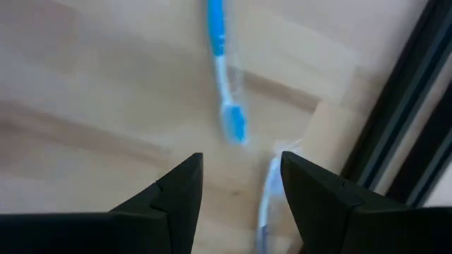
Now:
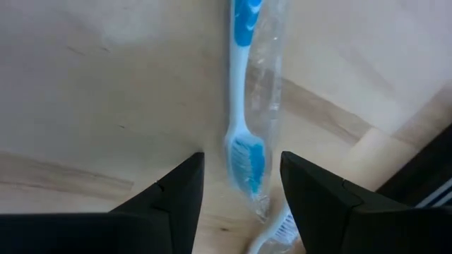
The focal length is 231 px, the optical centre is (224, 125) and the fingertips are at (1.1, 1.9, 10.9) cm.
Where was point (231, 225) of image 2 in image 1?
[240, 188]
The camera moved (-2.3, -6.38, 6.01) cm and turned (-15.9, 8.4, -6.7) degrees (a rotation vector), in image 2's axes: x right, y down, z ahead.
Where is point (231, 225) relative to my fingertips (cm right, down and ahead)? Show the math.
Match in image 1: (240, 188)
Lens distortion: small
With the camera's turn undone = (240, 188) rotated by (15.9, -8.4, 6.7) degrees = (202, 122)
Parallax in y = 122 - 225 = -103 px
Pixels from centre = 122 - 125 = -3 px
Depth = (focal length * move down - pixels from centre * move ahead) / parallax = (231 * (-6.38) - (-3) * 6.01) / (-103) = (-1473.78 - (-18.03)) / (-103) = -1455.75 / (-103) = 14.1 cm
Right of the camera = (x - centre x) * depth / focal length = (231 - 224) * 14.1 / 231 = 0.4 cm
Down from the camera = (y - centre y) * depth / focal length = (225 - 125) * 14.1 / 231 = 6.1 cm
From the fingertips = (right, down, depth) - fingertips = (0.4, 6.1, 14.1) - (1.1, 1.9, 10.9) = (-0.7, 4.2, 3.2) cm
Between the fingers? no
